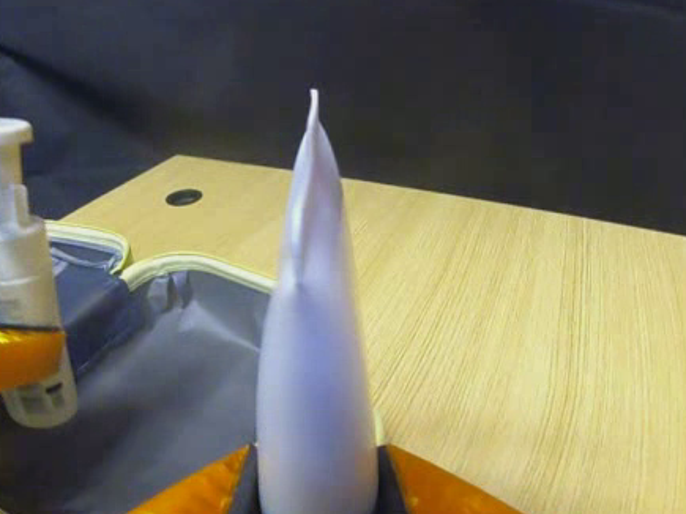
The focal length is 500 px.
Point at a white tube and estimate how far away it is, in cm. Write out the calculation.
Pixel: (314, 423)
Edge pixels: (262, 338), (358, 335)
Span in the image = √((358 - 262)² + (338 - 335)²) = 96 px
Actual span ≈ 2.3 cm
Depth = focal length × actual span / span in the image = 500 × 2.3 / 96 = 12.0 cm
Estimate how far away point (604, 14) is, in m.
0.388
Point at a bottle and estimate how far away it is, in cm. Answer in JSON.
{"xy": [7, 246], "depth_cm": 20.3}
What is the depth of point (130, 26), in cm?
67.6
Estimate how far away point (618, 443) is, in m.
0.294
